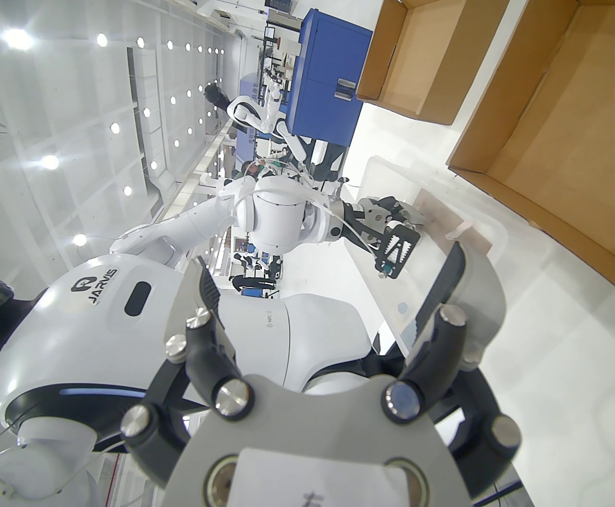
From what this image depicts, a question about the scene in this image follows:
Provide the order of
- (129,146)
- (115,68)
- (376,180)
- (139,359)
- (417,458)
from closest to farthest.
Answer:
(417,458)
(139,359)
(376,180)
(115,68)
(129,146)

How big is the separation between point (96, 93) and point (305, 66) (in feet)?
13.452

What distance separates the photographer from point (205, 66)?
572.9 cm

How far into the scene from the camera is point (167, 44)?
432.6cm

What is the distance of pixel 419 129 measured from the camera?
44.6cm

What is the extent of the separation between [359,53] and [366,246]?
1419mm

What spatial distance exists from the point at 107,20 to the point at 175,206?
3399 mm

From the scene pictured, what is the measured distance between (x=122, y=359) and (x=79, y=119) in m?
4.666

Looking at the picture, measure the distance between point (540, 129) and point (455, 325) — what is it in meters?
0.305

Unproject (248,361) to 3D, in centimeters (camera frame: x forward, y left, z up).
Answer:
(41.0, 12.9, -21.8)

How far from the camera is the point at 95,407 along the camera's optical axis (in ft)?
0.896

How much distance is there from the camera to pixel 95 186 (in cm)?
345.6

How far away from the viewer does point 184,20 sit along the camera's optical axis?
4.593 metres

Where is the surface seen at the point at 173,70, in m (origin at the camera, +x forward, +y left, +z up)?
(4.719, 3.232, 3.801)

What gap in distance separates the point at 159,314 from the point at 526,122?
0.572 metres

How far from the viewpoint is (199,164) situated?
5.797 meters

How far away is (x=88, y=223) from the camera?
3.447m

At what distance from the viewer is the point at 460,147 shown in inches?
10.97

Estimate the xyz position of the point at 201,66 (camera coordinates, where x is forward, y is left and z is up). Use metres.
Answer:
(5.569, 3.054, 4.515)

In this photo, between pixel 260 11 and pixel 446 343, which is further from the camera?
pixel 260 11

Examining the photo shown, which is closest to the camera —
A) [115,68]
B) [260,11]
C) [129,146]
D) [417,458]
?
[417,458]

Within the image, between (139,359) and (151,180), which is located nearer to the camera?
(139,359)
